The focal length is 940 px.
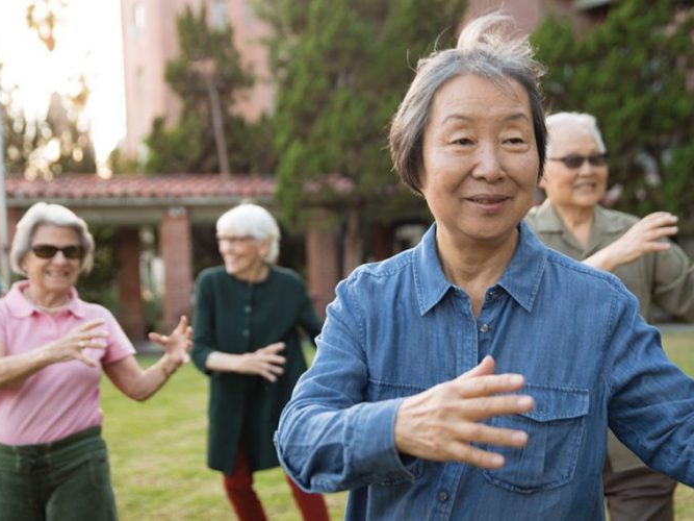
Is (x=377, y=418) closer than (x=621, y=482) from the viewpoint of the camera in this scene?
Yes

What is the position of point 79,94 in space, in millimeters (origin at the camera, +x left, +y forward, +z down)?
(8954, 31385, -5557)

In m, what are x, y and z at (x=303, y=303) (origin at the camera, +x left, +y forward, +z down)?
(0.25, 5.45, 0.25)

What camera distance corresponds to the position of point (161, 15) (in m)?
39.7

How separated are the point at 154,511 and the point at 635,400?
5100mm

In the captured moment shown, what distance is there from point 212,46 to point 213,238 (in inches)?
248

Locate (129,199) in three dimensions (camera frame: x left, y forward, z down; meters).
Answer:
(5.06, 21.83, -1.42)

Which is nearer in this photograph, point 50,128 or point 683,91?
point 683,91

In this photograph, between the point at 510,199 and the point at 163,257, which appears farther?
the point at 163,257

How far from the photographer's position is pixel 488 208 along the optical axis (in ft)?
6.43

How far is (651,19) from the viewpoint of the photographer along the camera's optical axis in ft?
69.9

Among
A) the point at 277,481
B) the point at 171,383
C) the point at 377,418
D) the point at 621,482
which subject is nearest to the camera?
the point at 377,418

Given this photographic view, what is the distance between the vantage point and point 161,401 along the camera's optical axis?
468 inches

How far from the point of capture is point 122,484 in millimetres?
7366

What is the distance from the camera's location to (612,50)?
21738mm

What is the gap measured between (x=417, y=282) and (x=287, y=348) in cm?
344

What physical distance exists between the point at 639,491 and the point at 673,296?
84cm

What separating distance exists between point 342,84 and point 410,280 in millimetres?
20874

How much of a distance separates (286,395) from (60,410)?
1.79 m

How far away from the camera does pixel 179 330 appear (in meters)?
4.18

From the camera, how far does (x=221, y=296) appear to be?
533 centimetres

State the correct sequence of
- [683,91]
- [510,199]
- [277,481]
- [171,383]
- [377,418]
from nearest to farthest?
[377,418], [510,199], [277,481], [171,383], [683,91]

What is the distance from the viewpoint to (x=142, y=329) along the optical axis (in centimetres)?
2303
